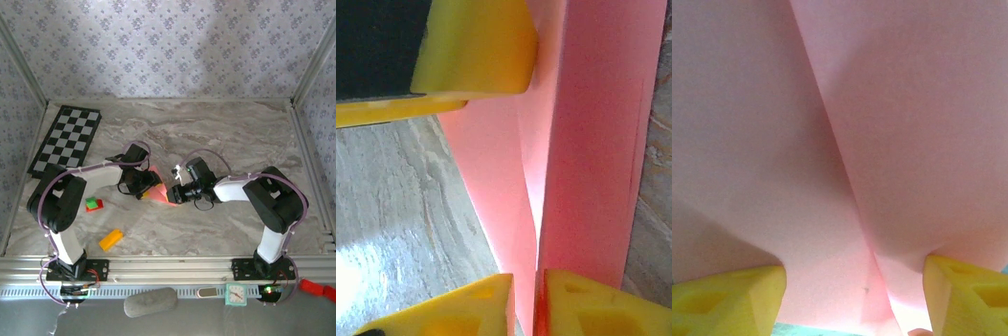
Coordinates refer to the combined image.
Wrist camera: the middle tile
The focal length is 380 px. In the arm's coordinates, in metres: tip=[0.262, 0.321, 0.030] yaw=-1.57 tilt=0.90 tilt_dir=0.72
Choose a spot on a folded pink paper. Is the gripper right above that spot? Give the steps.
Folded pink paper: at (602, 61)
Going straight down, the gripper lands at: (560, 282)
Error right in the picture ≈ 0.020 m
Error up in the picture ≈ 0.057 m
Picture right, in the arm's axes = (cos(yaw), sin(yaw)) = (cos(-1.57), sin(-1.57)) = (0.001, -1.000)
Picture up, in the arm's axes = (-sin(yaw), cos(yaw)) = (1.000, 0.001)
Move = error right × picture right + error up × picture up = 0.020 × (0.001, -1.000) + 0.057 × (1.000, 0.001) = (0.057, -0.020) m
Goal = tip + move = (0.262, 0.321) + (0.057, -0.020) = (0.319, 0.301) m
Length of the move = √(0.057² + (-0.020)²) = 0.060 m
Lined up (within 0.02 m)? 0.060 ≥ 0.02, so no
